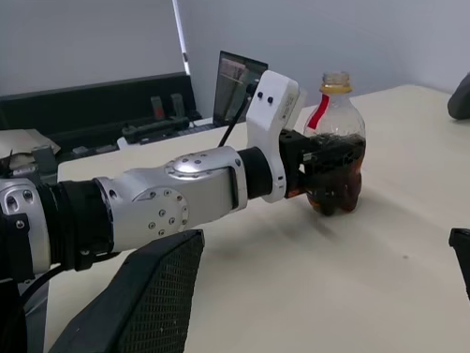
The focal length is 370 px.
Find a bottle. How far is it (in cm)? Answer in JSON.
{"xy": [335, 124], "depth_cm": 37.3}
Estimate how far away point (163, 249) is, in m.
0.078
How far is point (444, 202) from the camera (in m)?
0.412
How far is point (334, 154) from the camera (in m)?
0.366
